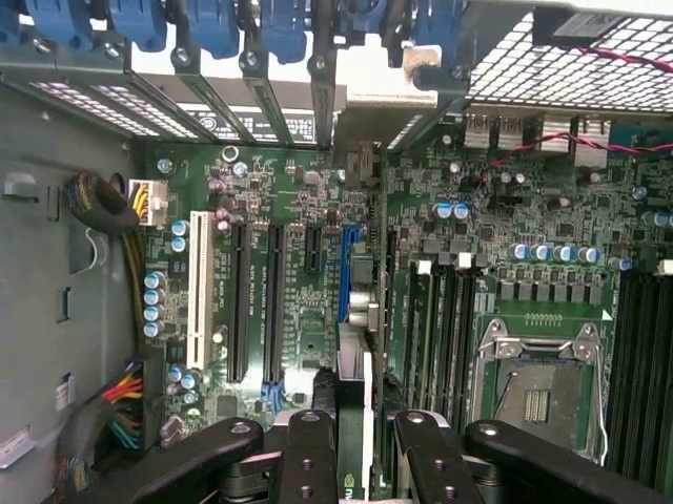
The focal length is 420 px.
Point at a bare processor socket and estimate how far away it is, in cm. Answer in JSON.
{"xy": [543, 395], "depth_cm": 24.3}
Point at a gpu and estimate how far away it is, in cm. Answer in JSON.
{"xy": [354, 364], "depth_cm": 13.7}
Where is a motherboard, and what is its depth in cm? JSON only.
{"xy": [294, 210], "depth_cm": 23.4}
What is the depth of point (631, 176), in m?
0.237
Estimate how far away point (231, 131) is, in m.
0.201
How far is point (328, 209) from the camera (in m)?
0.232
